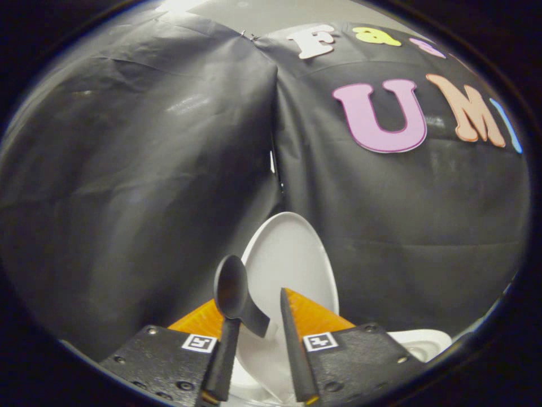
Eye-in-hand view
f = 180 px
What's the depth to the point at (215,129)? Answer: 14.8 inches.
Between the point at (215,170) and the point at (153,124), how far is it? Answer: 7.5 inches.
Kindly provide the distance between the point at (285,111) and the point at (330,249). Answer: 21.5 inches.
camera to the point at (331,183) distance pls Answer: 20.6 inches.
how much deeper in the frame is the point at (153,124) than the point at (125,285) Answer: 3.7 inches.
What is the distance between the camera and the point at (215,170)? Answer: 14.5 inches.
